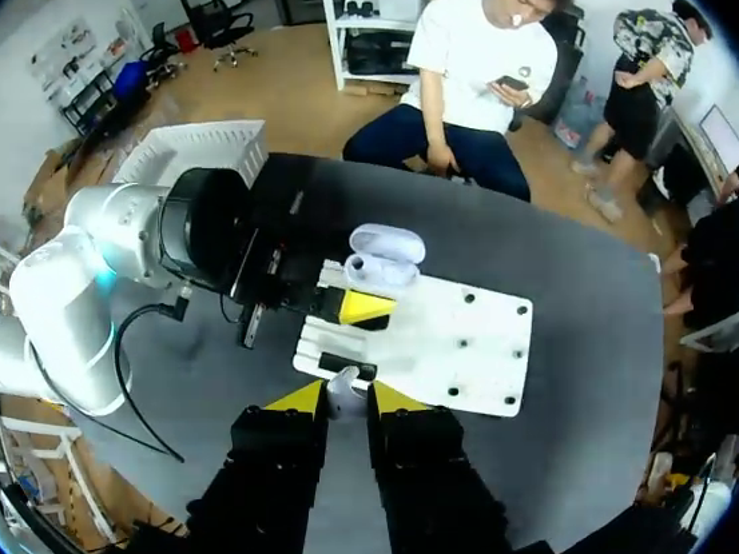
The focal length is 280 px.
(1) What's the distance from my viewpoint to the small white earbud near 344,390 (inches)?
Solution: 3.9 inches
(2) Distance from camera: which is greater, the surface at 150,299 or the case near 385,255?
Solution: The surface at 150,299
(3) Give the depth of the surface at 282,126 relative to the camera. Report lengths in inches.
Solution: 62.4 inches
